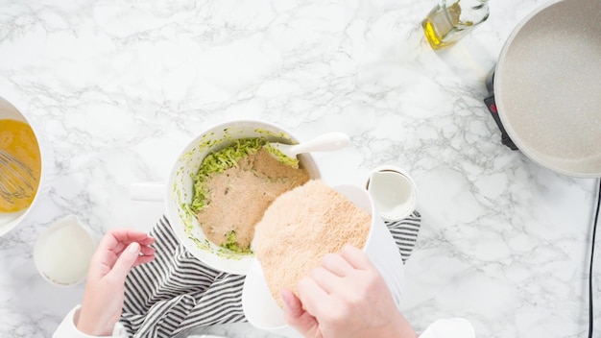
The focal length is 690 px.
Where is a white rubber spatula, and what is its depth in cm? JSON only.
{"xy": [311, 145], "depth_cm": 99.6}
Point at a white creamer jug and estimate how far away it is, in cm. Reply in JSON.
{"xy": [64, 252], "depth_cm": 117.2}
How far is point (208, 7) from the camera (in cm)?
123.4
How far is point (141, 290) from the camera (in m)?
1.215
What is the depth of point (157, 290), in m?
1.197
